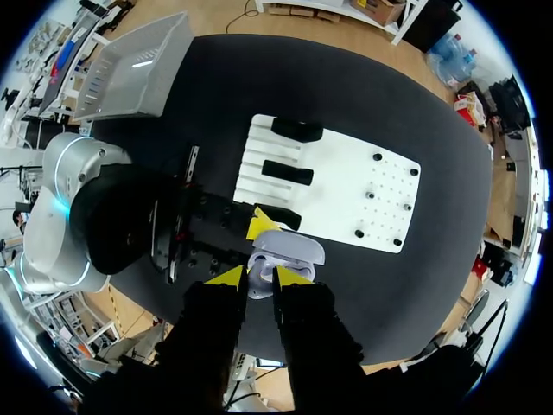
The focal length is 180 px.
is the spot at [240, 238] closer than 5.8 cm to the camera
nope
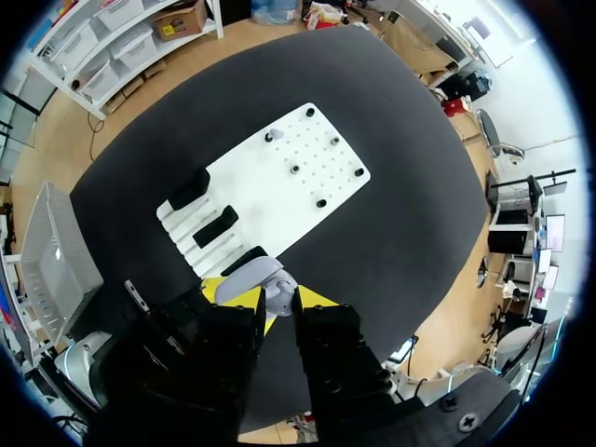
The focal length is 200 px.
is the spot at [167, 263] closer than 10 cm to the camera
nope
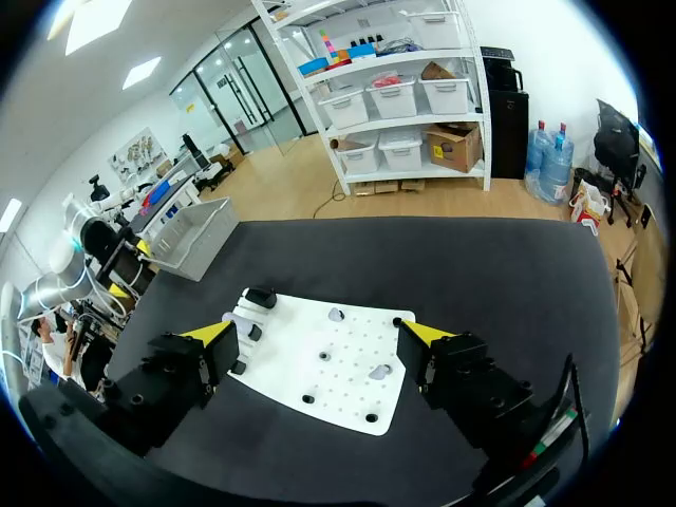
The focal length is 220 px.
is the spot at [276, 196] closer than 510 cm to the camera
yep
